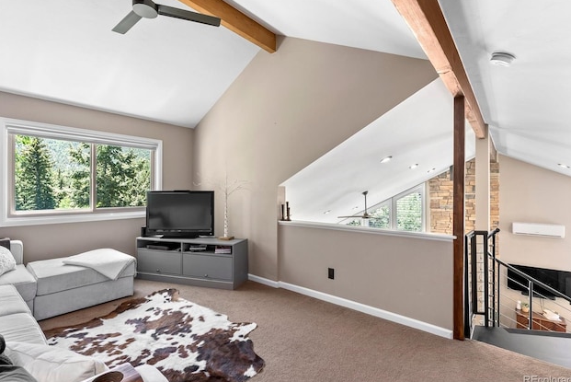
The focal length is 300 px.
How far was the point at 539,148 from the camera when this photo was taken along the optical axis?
4.11m

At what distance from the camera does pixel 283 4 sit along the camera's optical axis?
107 inches

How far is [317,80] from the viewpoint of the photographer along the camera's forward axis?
11.3 feet

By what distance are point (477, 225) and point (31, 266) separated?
528 cm

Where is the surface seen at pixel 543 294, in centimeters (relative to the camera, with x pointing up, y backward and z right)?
(-188, -548, 472)

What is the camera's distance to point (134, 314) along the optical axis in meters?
3.12

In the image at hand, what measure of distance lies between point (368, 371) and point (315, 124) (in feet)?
8.12

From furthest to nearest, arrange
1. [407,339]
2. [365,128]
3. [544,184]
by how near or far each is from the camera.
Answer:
[544,184] → [365,128] → [407,339]

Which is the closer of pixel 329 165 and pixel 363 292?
pixel 363 292

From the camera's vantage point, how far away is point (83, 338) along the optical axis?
2.62m

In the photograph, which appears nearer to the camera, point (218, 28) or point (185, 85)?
point (218, 28)

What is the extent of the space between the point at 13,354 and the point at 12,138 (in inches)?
138

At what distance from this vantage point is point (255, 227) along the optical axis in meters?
4.18

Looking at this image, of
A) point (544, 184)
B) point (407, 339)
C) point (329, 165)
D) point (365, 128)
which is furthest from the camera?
point (544, 184)

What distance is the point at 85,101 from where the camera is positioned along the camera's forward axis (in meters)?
3.89

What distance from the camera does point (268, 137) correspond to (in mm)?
3995

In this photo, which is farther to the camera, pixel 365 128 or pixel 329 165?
pixel 329 165

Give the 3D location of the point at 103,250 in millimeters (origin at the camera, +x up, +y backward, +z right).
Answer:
(-752, -3844, -2293)

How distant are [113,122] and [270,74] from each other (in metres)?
2.33

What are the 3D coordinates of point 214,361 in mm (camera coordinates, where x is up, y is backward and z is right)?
(-1273, -2274, -529)

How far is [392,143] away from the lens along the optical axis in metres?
3.78

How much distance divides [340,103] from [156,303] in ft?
9.83

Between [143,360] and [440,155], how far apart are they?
5.01 meters
